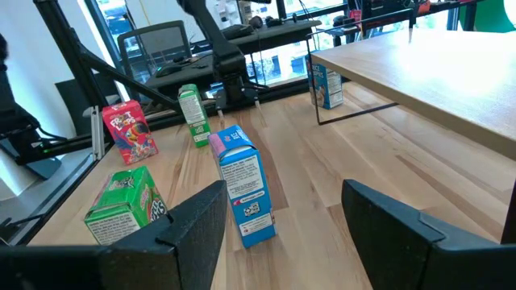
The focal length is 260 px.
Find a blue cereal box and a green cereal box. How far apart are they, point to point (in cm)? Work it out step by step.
Blue cereal box: pixel (235, 151), depth ≈ 25.4 cm
Green cereal box: pixel (192, 108), depth ≈ 54.1 cm
Offset in the image plane ≈ 14.6 cm
Depth offset = 54.1 - 25.4 = 28.7 cm
Straight-line distance = sqrt(offset in the image plane^2 + depth offset^2) = sqrt(14.6^2 + 28.7^2) = 32.2 cm
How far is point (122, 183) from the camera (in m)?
0.24
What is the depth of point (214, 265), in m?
0.09
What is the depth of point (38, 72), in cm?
288.1
